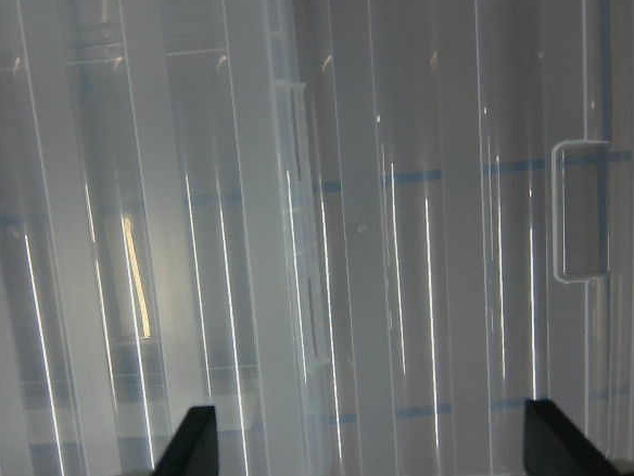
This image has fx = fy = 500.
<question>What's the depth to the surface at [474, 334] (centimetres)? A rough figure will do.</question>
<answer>~51 centimetres.</answer>
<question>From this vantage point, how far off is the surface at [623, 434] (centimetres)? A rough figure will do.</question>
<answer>~52 centimetres.</answer>
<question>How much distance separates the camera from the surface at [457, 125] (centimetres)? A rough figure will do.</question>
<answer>~48 centimetres.</answer>
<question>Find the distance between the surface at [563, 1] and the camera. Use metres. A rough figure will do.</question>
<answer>~0.46 metres.</answer>
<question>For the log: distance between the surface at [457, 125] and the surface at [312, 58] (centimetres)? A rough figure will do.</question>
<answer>~15 centimetres.</answer>
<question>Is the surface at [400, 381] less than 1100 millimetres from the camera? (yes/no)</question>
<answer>Yes.</answer>
